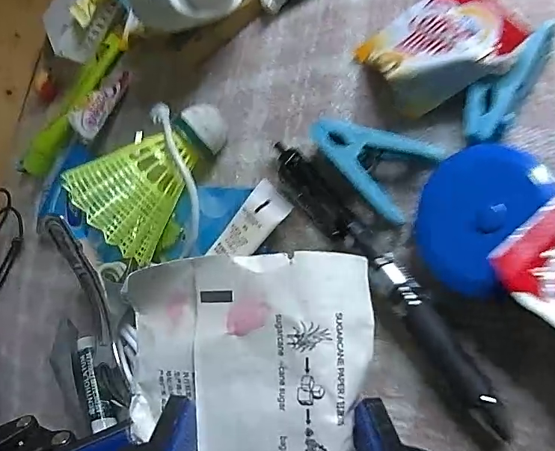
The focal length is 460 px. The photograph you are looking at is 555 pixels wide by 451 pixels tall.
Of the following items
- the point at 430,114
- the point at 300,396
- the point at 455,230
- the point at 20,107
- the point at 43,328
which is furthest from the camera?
the point at 20,107

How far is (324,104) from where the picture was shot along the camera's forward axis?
0.192 metres

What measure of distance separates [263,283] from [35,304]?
291 mm

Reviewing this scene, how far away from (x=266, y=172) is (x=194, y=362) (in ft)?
0.344

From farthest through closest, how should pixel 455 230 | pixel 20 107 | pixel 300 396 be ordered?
pixel 20 107
pixel 455 230
pixel 300 396

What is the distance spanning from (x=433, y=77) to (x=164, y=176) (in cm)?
11.9

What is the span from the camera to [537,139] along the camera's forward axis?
13.3cm

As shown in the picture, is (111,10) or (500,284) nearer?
(500,284)

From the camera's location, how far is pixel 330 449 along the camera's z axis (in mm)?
107

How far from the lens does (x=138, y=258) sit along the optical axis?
202mm

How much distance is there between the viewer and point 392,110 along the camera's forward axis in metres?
0.170

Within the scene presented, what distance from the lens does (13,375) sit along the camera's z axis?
34.4 cm

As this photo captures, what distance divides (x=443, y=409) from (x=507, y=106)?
9.9cm

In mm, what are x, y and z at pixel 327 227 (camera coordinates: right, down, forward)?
(19, 1, 176)

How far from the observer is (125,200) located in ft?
0.626

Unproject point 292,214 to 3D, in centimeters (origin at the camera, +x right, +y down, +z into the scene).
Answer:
(0.6, -0.5, 18.8)

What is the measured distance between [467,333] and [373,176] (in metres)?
0.066

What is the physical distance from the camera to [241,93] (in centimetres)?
22.6

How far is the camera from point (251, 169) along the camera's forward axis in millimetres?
209

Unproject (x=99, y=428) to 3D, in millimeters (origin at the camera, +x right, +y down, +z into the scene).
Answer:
(-98, 109, 221)

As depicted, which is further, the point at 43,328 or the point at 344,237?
the point at 43,328

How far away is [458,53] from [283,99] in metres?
0.089

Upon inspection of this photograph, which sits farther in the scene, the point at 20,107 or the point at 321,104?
the point at 20,107
